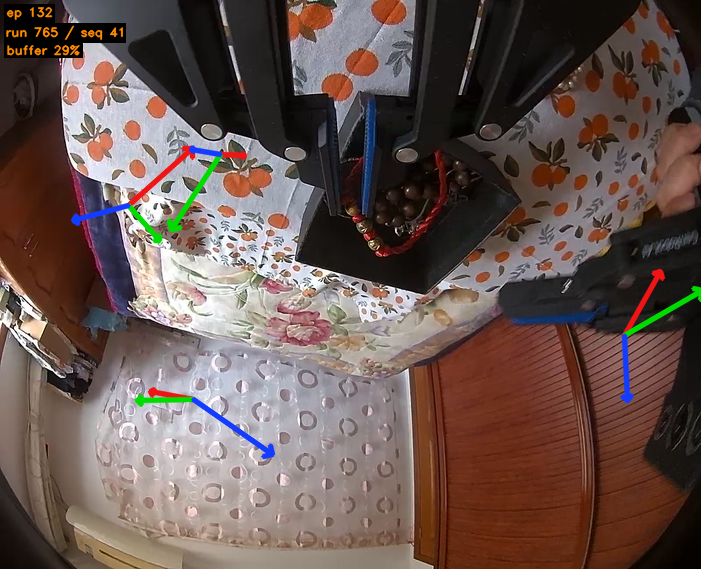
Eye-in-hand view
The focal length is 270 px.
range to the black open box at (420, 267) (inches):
9.8
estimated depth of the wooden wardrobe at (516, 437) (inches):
27.7
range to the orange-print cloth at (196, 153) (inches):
7.2
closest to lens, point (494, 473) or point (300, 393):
point (494, 473)
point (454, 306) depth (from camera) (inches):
31.3
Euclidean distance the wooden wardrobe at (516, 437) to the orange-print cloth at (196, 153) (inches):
44.3
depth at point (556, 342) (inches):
27.2
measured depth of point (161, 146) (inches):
6.7
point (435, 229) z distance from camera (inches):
9.6
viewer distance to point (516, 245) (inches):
10.9
